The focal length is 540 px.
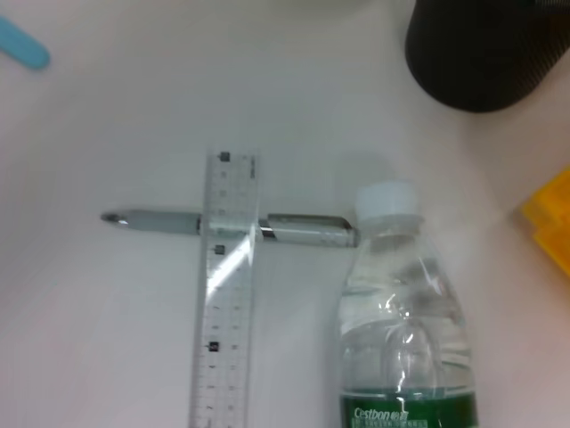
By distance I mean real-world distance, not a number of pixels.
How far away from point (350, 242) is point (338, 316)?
0.043 metres

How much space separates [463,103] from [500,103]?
19 mm

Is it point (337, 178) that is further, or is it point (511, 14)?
point (337, 178)

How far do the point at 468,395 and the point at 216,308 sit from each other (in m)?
0.128

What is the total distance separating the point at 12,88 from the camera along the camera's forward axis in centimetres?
31.9

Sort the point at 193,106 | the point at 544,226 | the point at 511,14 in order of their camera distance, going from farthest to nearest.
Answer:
1. the point at 193,106
2. the point at 544,226
3. the point at 511,14

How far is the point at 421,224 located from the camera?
28.3 cm

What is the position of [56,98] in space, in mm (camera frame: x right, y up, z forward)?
(-136, 68, 315)

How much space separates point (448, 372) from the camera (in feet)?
0.750

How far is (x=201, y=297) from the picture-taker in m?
0.284

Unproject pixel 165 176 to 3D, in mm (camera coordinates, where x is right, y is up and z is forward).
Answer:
(-70, 22, 300)

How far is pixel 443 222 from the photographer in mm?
285

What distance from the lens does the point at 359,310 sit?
245 millimetres

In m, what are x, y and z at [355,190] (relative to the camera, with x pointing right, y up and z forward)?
(0.035, 0.014, 0.292)

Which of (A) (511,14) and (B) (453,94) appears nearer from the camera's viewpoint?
(A) (511,14)

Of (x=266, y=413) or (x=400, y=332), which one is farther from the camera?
(x=266, y=413)

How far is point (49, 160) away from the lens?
30.7 centimetres

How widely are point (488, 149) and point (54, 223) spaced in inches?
9.41

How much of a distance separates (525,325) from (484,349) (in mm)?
25

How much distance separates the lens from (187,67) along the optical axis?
31.5 cm

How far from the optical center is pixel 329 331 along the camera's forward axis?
27.7 cm

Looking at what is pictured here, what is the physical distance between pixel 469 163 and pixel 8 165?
10.09 inches

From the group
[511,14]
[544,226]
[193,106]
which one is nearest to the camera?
[511,14]
